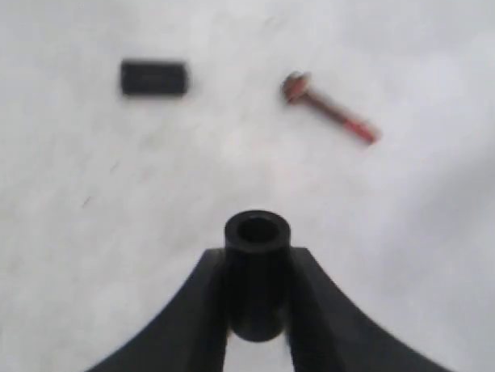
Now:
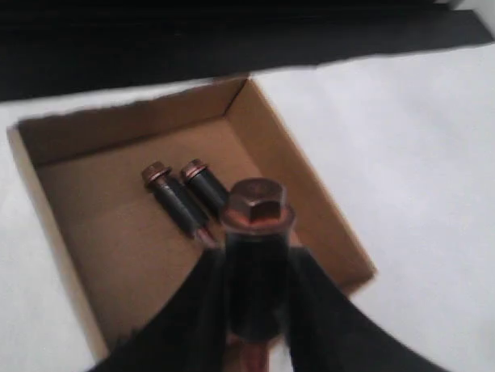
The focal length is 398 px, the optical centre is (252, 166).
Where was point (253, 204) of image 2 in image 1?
moved
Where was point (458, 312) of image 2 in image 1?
out of view
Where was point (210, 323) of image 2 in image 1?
on the gripper
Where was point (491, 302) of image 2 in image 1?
out of view
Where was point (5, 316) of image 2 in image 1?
out of view
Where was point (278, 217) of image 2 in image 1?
moved
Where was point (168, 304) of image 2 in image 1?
on the gripper
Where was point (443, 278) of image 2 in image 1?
out of view
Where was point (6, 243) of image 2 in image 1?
out of view
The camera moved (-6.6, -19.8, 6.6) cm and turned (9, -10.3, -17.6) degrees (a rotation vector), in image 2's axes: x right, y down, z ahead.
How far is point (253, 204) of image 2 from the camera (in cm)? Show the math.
Match in image 1: it moved, so can't triangulate
Estimated depth ≈ 9.2 cm
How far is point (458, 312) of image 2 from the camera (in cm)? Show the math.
Match in image 1: out of view, so can't triangulate
Estimated depth ≈ 30.0 cm
